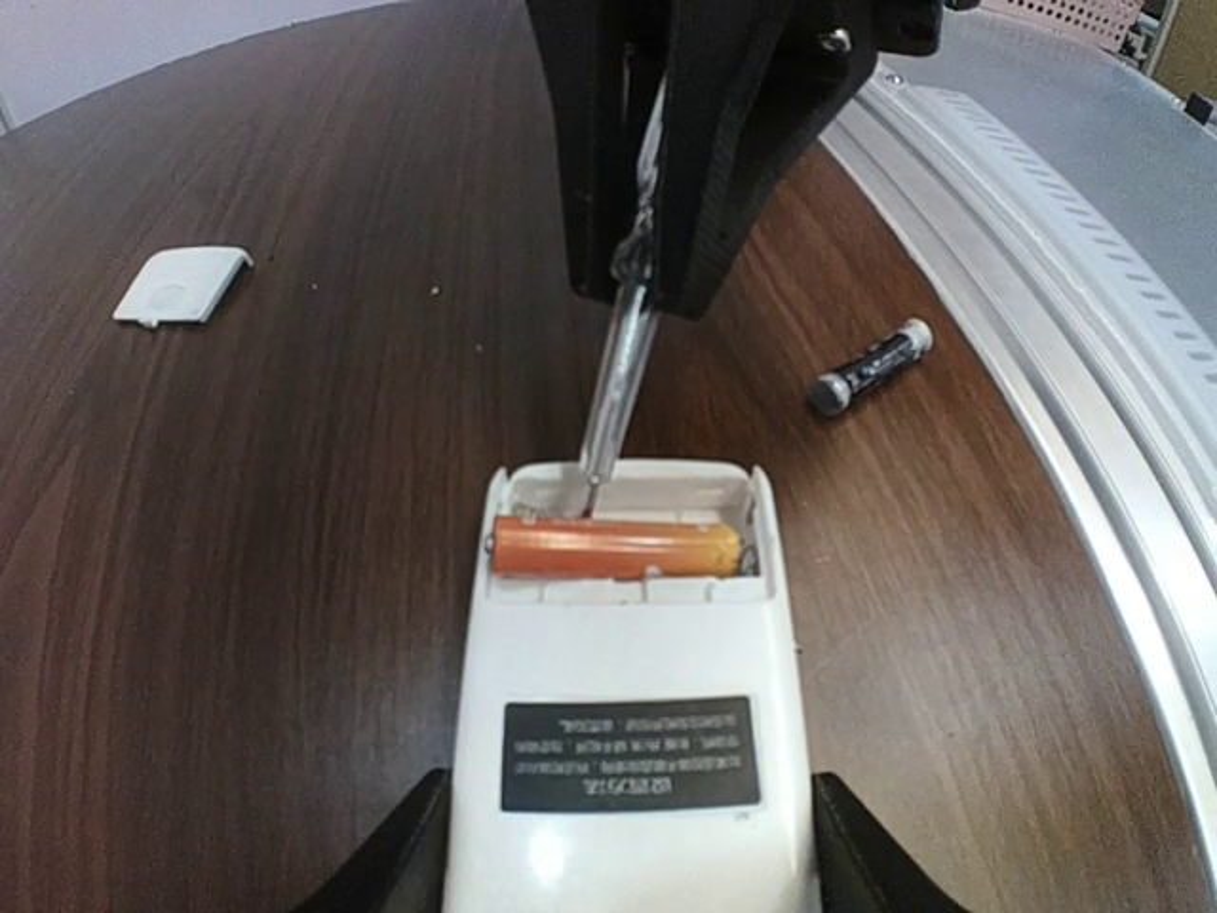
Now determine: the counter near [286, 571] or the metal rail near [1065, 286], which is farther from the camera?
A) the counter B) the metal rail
B
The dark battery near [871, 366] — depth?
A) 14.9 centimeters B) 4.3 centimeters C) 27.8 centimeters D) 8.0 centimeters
A
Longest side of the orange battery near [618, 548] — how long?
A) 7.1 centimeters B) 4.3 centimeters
B
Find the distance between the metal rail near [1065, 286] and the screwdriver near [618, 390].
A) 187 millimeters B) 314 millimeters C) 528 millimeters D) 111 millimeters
A
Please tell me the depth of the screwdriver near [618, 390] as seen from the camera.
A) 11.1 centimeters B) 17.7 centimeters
A
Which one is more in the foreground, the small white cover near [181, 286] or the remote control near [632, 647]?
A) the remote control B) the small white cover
A
